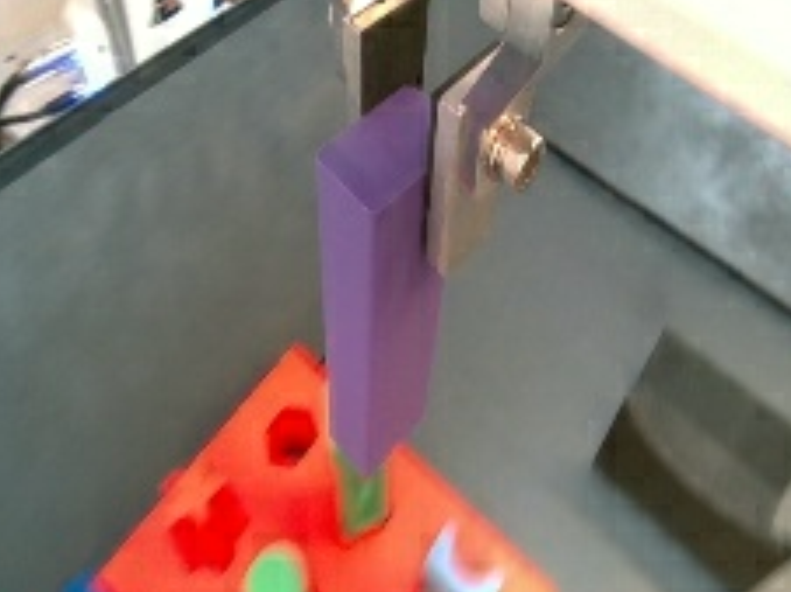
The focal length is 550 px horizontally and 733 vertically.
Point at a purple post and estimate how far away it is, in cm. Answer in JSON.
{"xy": [379, 292], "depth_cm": 14.5}
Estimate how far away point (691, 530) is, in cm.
38.6
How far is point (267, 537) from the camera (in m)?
0.36
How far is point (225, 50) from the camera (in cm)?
42.5
